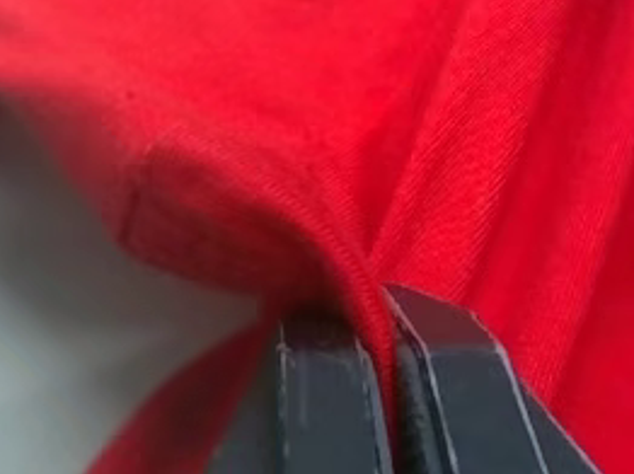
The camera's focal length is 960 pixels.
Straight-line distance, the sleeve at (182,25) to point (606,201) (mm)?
60 millimetres
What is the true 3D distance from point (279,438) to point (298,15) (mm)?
82 millimetres
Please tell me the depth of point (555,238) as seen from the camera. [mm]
121 millimetres
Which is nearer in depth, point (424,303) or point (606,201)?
point (424,303)
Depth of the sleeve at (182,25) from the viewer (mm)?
124 millimetres
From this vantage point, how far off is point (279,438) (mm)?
66 millimetres
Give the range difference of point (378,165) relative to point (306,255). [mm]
41 millimetres
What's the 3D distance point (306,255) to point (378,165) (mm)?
43 millimetres
